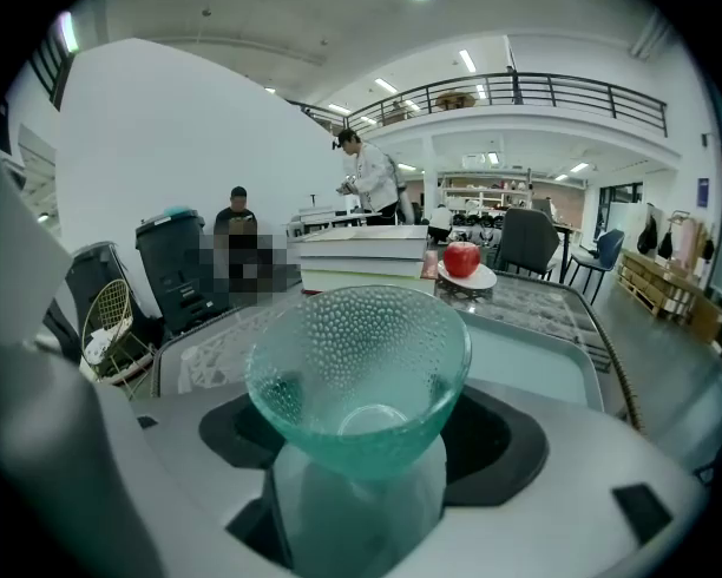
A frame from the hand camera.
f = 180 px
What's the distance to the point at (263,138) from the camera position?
176 cm.
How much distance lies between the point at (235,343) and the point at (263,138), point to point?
About 277 cm, straight-line.
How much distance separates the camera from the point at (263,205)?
I'd say 203 cm.
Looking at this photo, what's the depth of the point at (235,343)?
25 cm from the camera.
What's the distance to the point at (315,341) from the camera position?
Maybe 10 cm.
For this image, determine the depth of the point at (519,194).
Around 252 cm.
